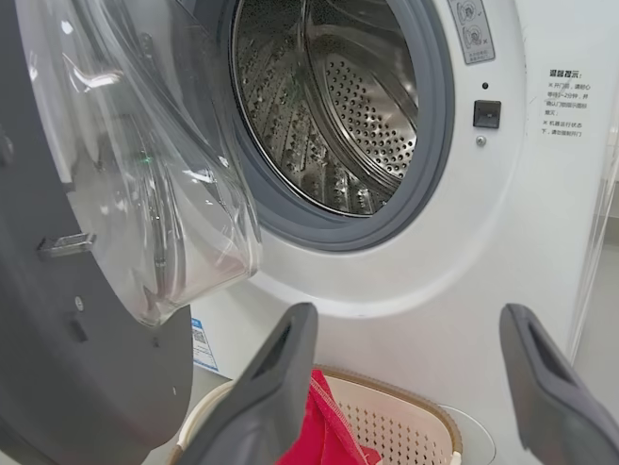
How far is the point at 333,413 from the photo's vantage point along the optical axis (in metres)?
0.47

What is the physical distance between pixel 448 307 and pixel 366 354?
5.59 inches

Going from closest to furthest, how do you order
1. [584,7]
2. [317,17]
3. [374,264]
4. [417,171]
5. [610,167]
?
[584,7] < [610,167] < [417,171] < [374,264] < [317,17]

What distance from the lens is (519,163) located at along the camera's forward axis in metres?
0.34

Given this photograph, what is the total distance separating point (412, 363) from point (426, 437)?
86 millimetres

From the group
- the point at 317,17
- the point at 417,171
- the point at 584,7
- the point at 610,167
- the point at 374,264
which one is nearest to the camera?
the point at 584,7

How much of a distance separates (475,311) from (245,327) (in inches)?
13.91

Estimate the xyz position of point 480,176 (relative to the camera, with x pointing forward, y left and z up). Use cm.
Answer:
(38.6, -14.7, 4.8)

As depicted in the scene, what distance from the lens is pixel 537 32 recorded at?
0.30 metres

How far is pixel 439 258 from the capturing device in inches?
17.61

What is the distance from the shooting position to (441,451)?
48.3 centimetres

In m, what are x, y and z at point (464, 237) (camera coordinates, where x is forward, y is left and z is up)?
(0.419, -0.143, -0.004)

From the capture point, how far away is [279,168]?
64.4cm

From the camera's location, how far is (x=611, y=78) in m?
0.28

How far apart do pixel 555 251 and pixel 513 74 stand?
0.14 m

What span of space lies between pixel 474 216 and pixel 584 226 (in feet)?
0.32

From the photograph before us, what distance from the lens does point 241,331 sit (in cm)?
68.5

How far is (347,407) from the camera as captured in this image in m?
0.57

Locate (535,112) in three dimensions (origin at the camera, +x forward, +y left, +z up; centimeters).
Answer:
(31.9, -16.4, 8.8)

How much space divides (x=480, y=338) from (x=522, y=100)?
0.753 ft

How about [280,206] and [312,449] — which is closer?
[312,449]

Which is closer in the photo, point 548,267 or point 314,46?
point 548,267

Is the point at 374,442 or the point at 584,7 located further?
the point at 374,442
